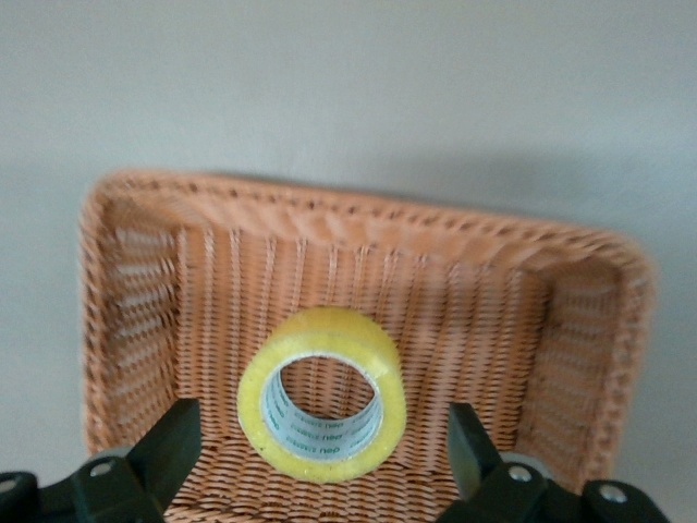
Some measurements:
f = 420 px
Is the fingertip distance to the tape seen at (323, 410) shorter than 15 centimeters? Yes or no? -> No.
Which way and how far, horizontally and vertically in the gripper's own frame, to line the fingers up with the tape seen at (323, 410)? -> Left by 1.3 centimeters, down by 7.3 centimeters.
